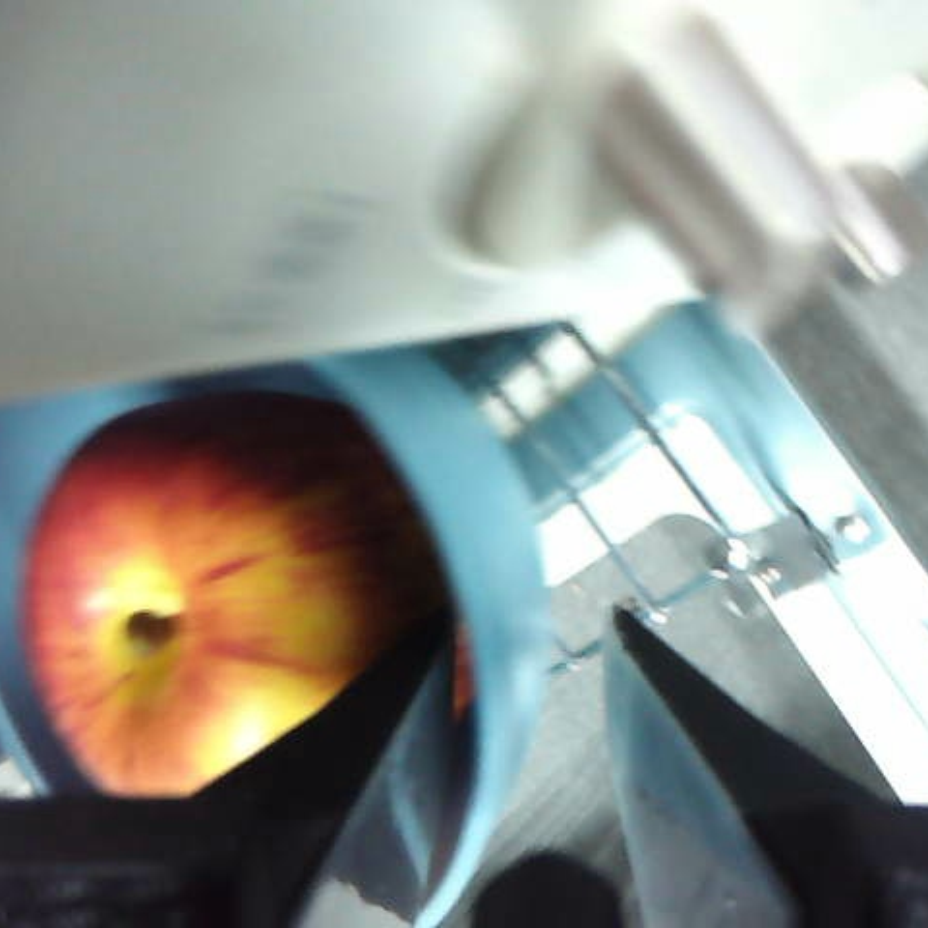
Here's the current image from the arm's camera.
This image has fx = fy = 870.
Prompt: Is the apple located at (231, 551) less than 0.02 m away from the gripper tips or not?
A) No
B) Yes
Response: A) No

